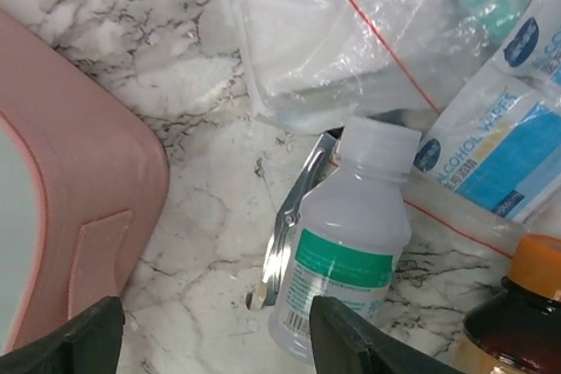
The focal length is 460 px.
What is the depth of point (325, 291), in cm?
17.9
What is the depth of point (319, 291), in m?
0.18
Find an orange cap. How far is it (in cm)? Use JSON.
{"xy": [555, 268], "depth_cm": 15.2}
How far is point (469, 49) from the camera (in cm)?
16.3
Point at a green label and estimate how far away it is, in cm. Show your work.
Pixel: (327, 259)
Edges: (298, 249), (392, 277)
Size in the image = sqrt((392 - 298)^2 + (277 - 249)^2) = 98 px
Actual size: about 3.9 cm
Depth = focal length * actual size / size in the image = 460 * 3.9 / 98 = 18.3 cm
